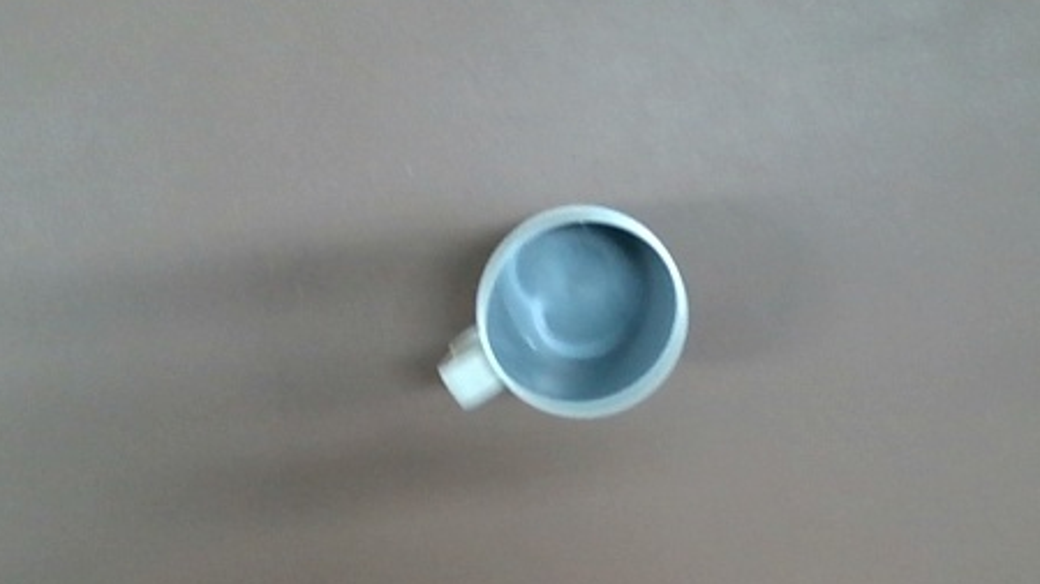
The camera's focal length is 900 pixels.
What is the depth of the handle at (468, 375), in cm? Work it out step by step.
Physical span ≈ 2.8 cm
Endpoints: (453, 345), (483, 402)
Span in the image = √((483 − 453)² + (402 − 345)²) = 64 px
Distance = focal length × physical span ÷ span in the image = 900 × 2.8 ÷ 64 = 39.4 cm
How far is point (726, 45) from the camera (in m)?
0.414
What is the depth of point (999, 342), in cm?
45.1
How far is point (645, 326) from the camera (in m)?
0.416
